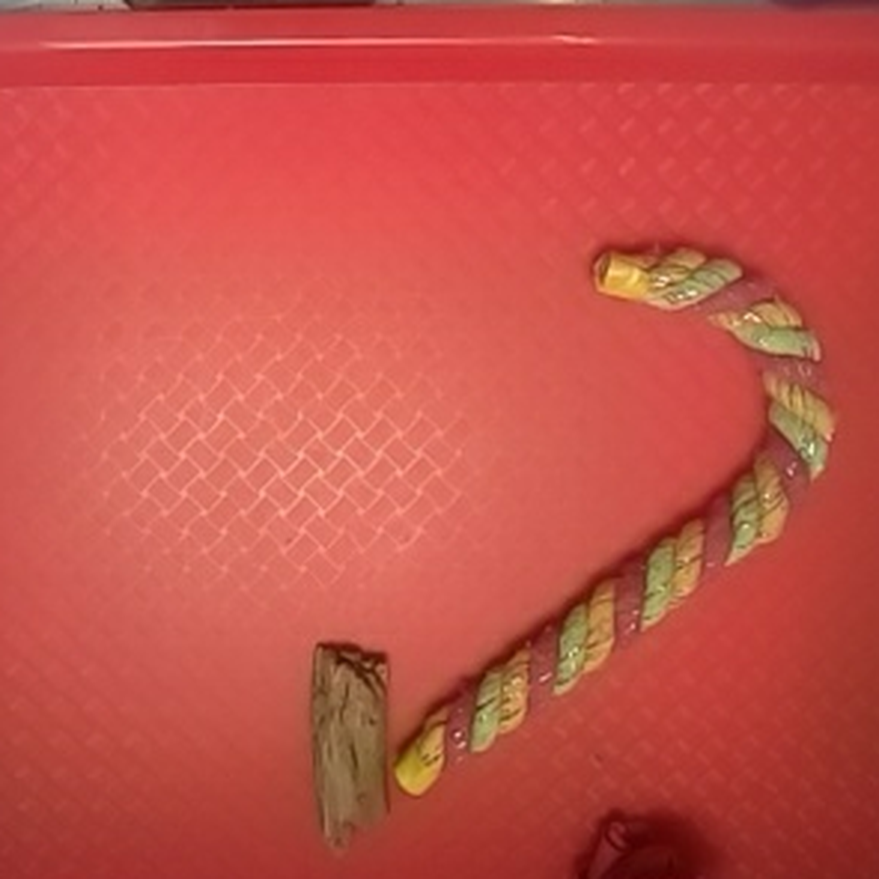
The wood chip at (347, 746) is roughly 2 cm across.
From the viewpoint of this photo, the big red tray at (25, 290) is 29 cm away.
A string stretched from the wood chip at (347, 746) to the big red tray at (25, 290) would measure 16 cm.
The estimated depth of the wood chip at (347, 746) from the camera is 29 cm.
